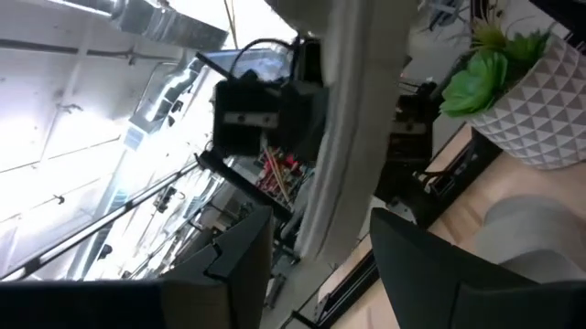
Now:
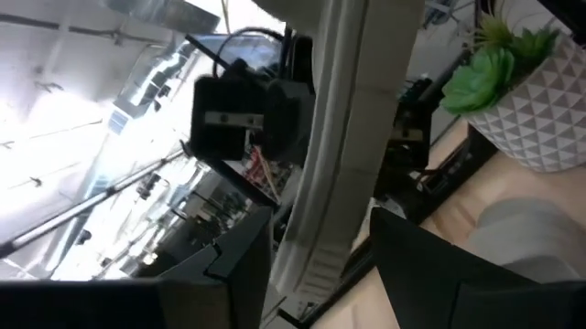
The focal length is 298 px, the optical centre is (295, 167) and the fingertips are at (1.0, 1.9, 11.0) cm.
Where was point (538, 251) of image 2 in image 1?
[540, 246]
